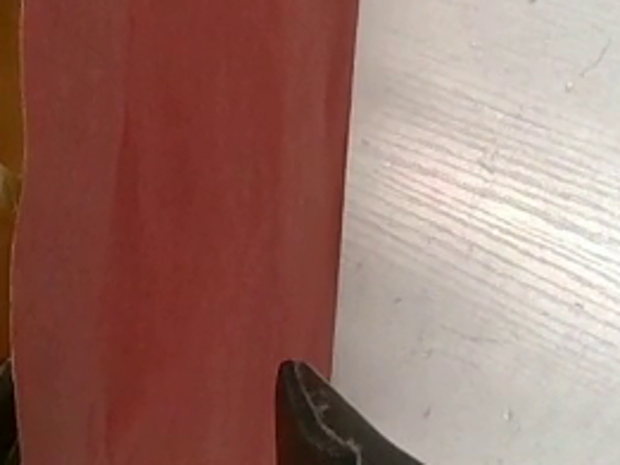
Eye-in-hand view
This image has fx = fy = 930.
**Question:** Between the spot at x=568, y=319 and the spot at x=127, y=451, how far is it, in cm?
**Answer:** 24.1 centimeters or so.

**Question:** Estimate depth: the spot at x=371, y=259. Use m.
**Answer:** 0.368 meters or so.

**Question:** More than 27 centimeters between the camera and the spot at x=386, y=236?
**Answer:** yes

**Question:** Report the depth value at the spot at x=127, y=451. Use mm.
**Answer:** The spot at x=127, y=451 sits about 150 millimeters away.

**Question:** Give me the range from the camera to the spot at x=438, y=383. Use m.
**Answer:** Roughly 0.362 meters.

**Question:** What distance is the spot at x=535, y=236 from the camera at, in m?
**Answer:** Maybe 0.359 meters.

